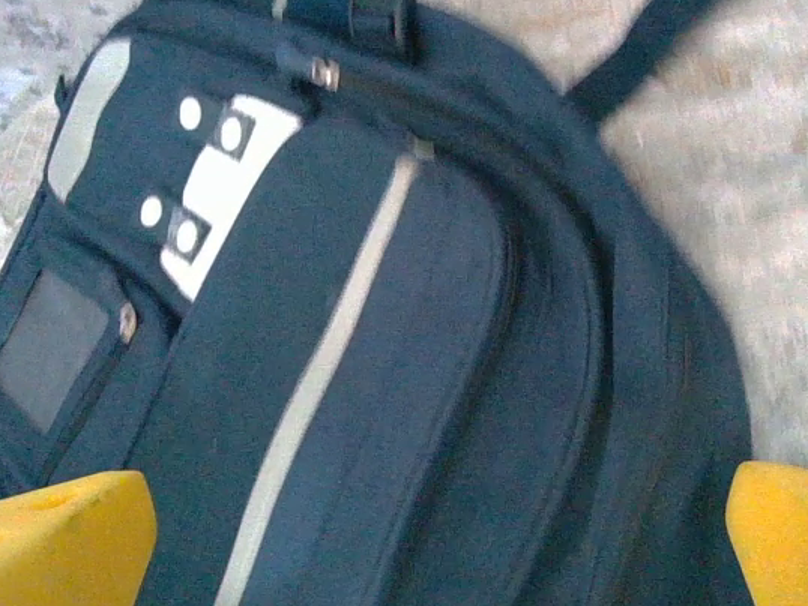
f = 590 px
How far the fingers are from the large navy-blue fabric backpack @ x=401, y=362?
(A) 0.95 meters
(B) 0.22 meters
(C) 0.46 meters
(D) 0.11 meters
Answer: D
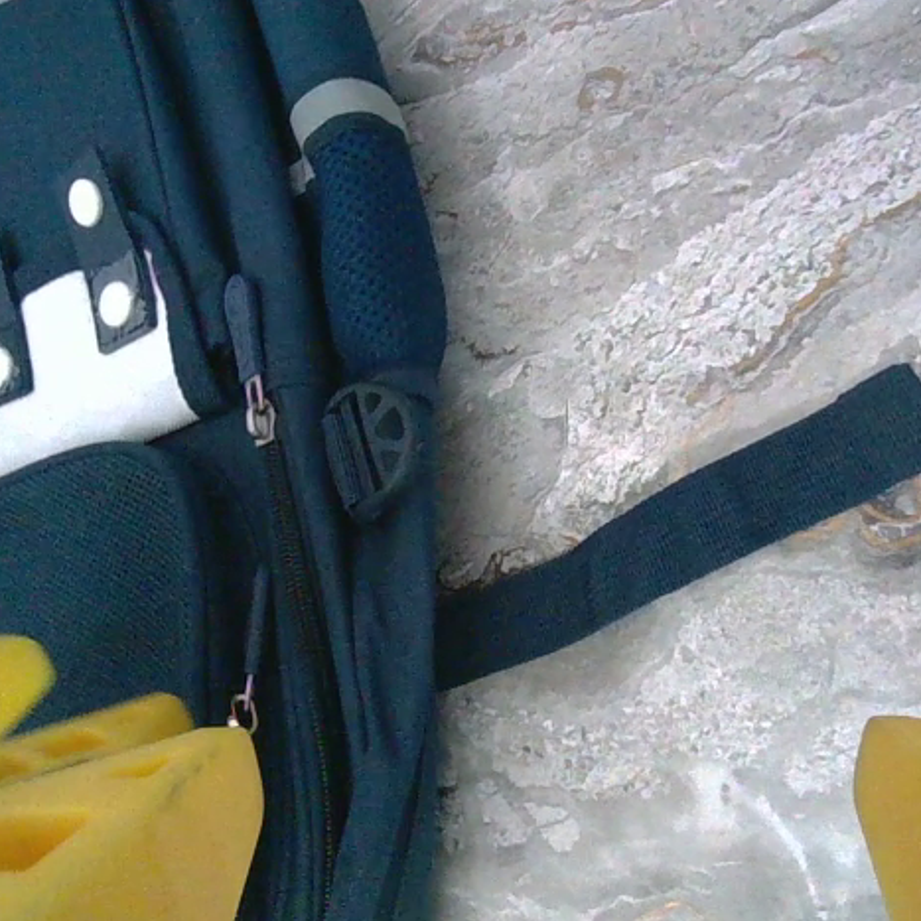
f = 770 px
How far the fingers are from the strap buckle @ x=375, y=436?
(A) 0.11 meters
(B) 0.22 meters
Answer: A
